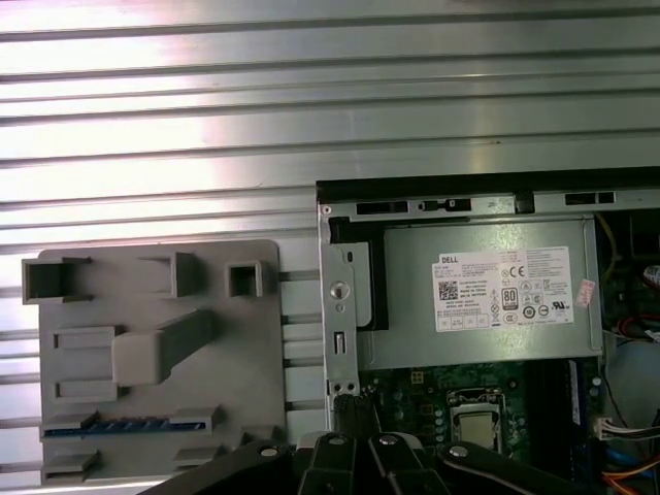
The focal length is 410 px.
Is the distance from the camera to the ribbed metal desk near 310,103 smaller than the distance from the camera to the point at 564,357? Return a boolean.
false
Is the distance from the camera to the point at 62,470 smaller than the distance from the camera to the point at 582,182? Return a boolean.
false
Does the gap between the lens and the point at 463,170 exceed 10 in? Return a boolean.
true
